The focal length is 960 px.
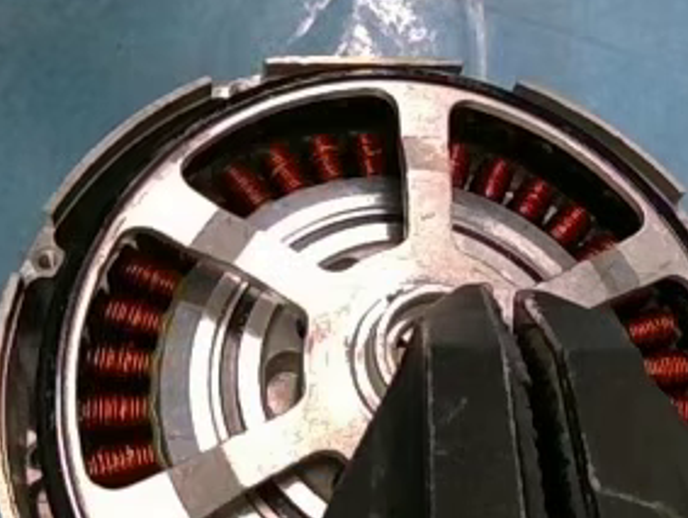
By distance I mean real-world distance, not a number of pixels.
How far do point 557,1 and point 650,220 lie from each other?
97mm

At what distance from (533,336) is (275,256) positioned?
3.5 cm

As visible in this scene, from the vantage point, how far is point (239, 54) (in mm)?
176

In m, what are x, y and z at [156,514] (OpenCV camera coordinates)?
(-0.019, 0.026, 0.098)

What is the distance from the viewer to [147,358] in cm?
10.9

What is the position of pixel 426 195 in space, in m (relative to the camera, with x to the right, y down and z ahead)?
(0.010, -0.007, 0.115)

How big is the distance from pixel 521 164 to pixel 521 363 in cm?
4.7

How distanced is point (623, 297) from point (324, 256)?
0.118 ft

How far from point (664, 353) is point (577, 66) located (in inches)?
3.59

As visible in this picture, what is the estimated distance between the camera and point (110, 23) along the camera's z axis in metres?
0.174

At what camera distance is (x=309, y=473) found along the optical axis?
0.336ft

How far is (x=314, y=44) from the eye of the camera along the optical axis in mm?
181

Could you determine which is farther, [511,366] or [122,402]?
[122,402]

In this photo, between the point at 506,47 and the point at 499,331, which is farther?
the point at 506,47

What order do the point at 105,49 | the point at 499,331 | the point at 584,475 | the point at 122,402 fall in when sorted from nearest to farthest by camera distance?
the point at 584,475 < the point at 499,331 < the point at 122,402 < the point at 105,49

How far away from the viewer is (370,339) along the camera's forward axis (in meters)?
0.107

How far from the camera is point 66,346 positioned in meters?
0.107

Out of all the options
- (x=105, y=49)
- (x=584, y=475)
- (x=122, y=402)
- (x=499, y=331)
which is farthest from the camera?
(x=105, y=49)

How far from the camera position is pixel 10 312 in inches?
4.30

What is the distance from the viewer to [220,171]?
0.119 meters

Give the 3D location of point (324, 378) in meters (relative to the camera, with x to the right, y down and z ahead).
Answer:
(-0.002, 0.013, 0.104)

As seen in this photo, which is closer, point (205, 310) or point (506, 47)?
point (205, 310)

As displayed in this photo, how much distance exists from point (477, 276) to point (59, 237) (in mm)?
48
